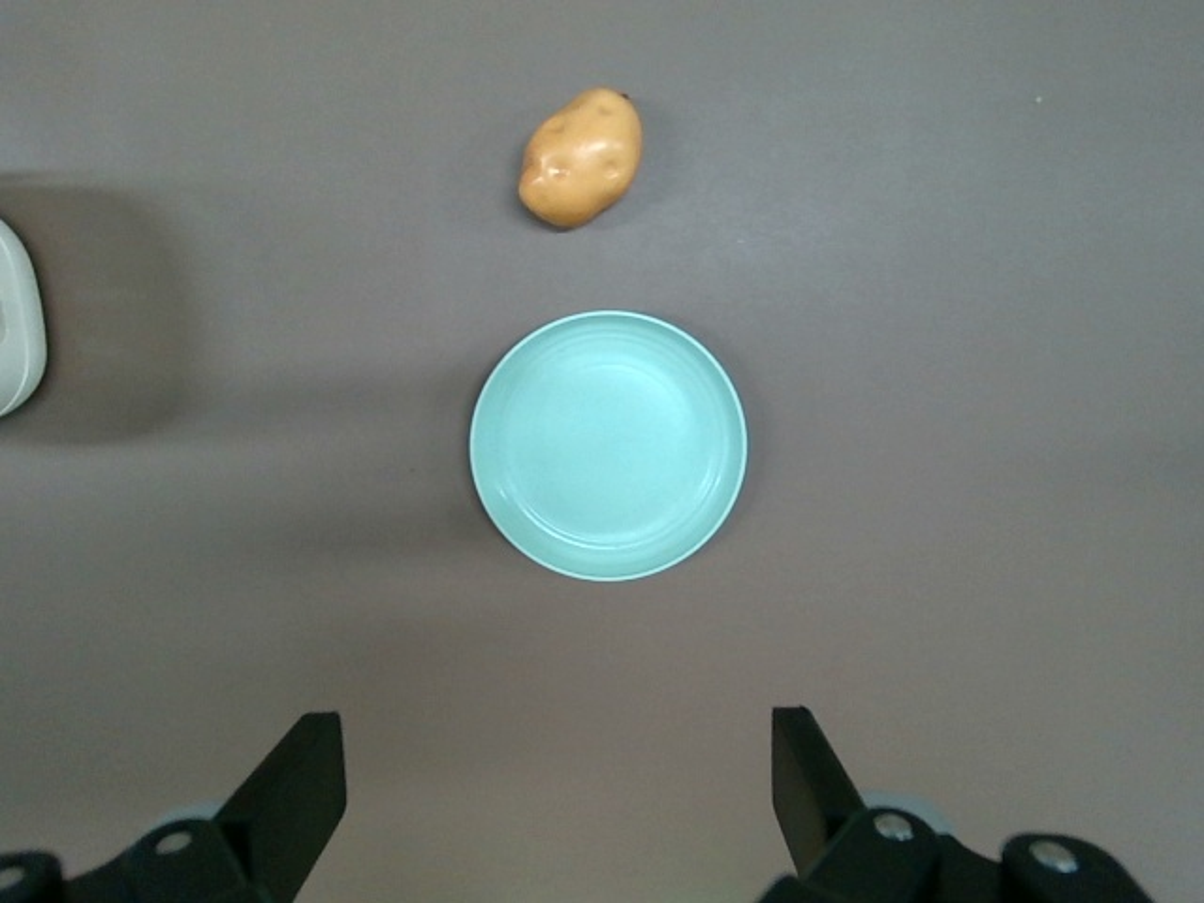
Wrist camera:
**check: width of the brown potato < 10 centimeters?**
yes

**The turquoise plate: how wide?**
around 19.5 centimeters

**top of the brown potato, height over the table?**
around 5.2 centimeters

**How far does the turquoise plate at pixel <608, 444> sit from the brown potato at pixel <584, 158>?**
around 19.4 centimeters

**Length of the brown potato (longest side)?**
around 8.9 centimeters

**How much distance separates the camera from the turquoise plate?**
around 52.6 centimeters

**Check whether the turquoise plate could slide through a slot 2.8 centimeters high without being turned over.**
yes

